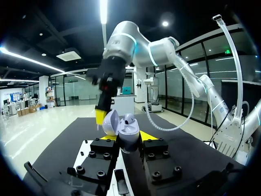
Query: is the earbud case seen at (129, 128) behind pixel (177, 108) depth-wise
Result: no
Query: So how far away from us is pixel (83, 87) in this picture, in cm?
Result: around 463.3 cm
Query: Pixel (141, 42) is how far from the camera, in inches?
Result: around 10.9 in
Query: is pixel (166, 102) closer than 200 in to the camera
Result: yes
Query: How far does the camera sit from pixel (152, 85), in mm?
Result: around 3243 mm
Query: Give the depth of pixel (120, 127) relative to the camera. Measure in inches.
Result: around 4.1 in
